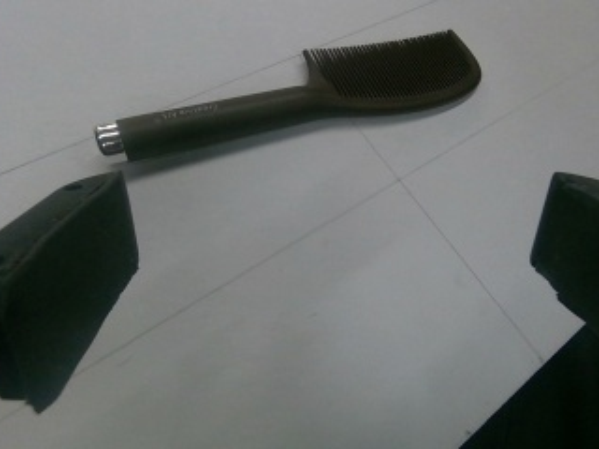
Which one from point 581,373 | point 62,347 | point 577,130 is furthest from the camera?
point 577,130

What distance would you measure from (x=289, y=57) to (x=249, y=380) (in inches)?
6.70

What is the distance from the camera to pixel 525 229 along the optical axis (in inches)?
8.14

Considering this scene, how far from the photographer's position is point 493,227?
20.4 cm

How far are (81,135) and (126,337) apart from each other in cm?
9.7

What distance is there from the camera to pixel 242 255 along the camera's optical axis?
179 mm

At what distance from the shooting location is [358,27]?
245 mm

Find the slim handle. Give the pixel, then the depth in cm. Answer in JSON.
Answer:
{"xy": [212, 116], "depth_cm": 18.5}

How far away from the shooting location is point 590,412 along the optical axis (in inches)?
6.80

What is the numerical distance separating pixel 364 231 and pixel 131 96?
132mm

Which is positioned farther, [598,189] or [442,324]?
[442,324]

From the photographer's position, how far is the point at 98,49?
0.691ft

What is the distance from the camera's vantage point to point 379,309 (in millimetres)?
179

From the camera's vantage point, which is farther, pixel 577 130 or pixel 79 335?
pixel 577 130

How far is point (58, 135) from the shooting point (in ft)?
0.620

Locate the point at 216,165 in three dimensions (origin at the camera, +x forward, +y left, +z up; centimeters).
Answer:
(19.5, 3.9, 2.8)

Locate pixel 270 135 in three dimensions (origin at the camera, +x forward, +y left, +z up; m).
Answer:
(0.206, 0.014, 0.045)

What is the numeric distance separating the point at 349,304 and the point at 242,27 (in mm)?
165
